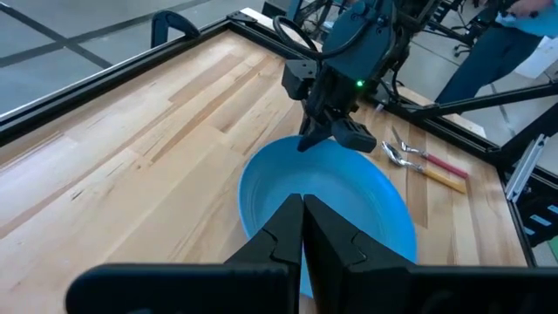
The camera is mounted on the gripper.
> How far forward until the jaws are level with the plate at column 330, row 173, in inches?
12.6 inches
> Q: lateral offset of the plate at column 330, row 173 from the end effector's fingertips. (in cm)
right: 6.7 centimetres
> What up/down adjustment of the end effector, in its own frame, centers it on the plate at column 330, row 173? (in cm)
down: 11.8 centimetres
